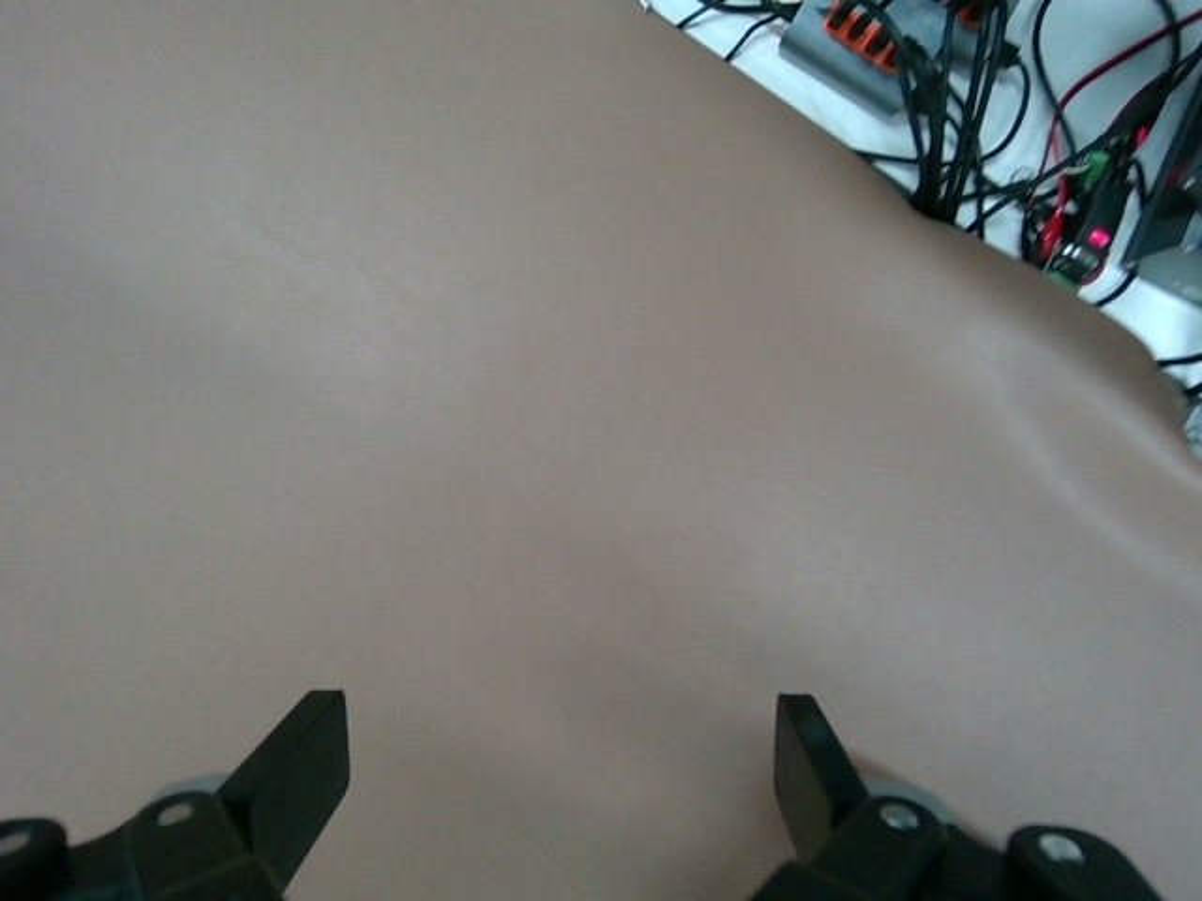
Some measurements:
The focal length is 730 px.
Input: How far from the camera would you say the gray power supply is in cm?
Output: I'd estimate 48 cm.
